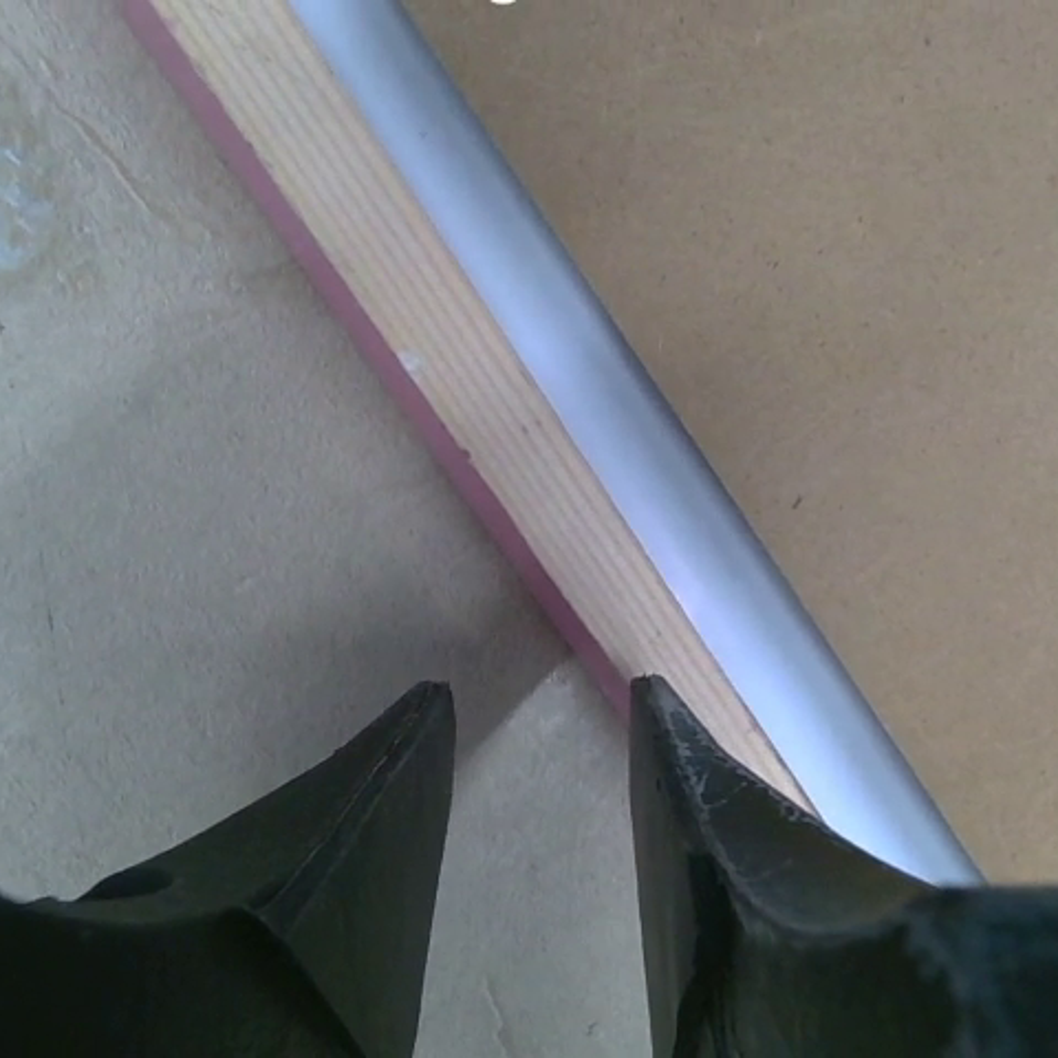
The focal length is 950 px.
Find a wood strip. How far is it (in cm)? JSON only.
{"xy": [236, 54], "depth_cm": 12.4}
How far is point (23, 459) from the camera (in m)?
0.131
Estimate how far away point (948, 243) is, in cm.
16.7
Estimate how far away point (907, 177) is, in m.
0.163
